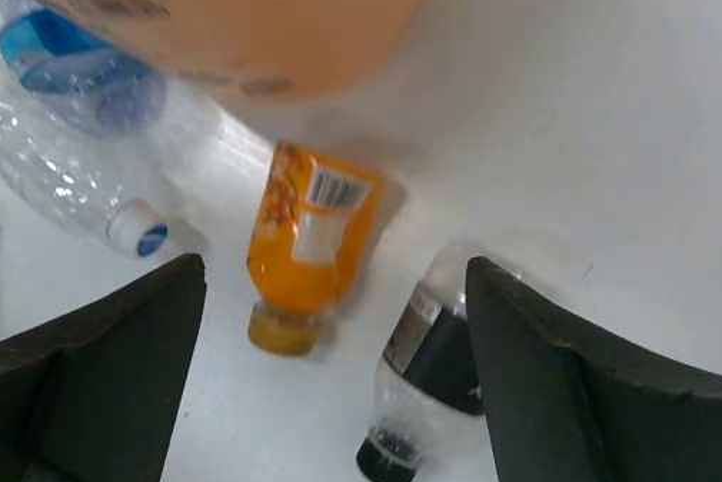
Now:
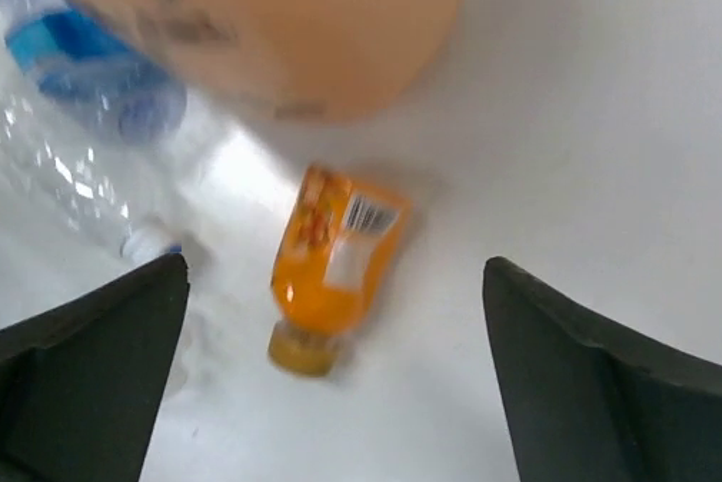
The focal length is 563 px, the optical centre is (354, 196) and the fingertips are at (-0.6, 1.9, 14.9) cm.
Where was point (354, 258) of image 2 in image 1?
[323, 233]
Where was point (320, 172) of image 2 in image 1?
[286, 147]
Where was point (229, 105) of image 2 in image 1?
[202, 88]
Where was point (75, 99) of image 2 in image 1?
[53, 91]
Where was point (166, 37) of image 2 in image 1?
[99, 12]
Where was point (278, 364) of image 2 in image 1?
[258, 344]
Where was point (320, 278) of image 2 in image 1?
[289, 254]
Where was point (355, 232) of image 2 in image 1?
[320, 207]
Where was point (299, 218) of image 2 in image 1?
[268, 194]
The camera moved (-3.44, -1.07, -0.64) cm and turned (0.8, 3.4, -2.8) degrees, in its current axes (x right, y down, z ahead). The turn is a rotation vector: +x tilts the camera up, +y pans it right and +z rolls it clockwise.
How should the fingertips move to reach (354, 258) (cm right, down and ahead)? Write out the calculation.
Match in image 1: (323, 233)
Lens distortion: small
Corrected for the turn = (323, 233) rotated by (-0.8, -3.4, 2.8) degrees = (287, 239)
Shift in x = 287 - 354 = -67 px
Pixels from centre = 287 - 354 = -67 px
Depth = (focal length * move right - pixels from centre * move ahead) / shift = (563 * (-3.44) - (-67) * (-0.64)) / (-67) = (-1936.72 - 42.88) / (-67) = -1979.6 / (-67) = 29.5 cm
Right of the camera = (x - centre x) * depth / focal length = (354 - 354) * 29.5 / 563 = 0.0 cm
Down from the camera = (y - centre y) * depth / focal length = (258 - 196) * 29.5 / 563 = 3.2 cm
From the fingertips = (right, down, depth) - fingertips = (0.0, 3.2, 29.5) - (-0.6, 1.9, 14.9) = (0.6, 1.3, 14.6) cm
Between the fingers? no
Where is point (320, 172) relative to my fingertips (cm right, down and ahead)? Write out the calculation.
Match in image 1: (286, 147)
Lens distortion: small
Corrected for the turn = (286, 147) rotated by (-0.8, -3.4, 2.8) degrees = (254, 150)
Shift in x = 254 - 320 = -66 px
Pixels from centre = 254 - 354 = -100 px
Depth = (focal length * move right - pixels from centre * move ahead) / shift = (563 * (-3.44) - (-100) * (-0.64)) / (-66) = (-1936.72 - 64) / (-66) = -2000.72 / (-66) = 30.3 cm
Right of the camera = (x - centre x) * depth / focal length = (320 - 354) * 30.3 / 563 = -1.8 cm
Down from the camera = (y - centre y) * depth / focal length = (172 - 196) * 30.3 / 563 = -1.3 cm
From the fingertips = (right, down, depth) - fingertips = (-1.8, -1.3, 30.3) - (-0.6, 1.9, 14.9) = (-1.2, -3.2, 15.4) cm
Between the fingers? no
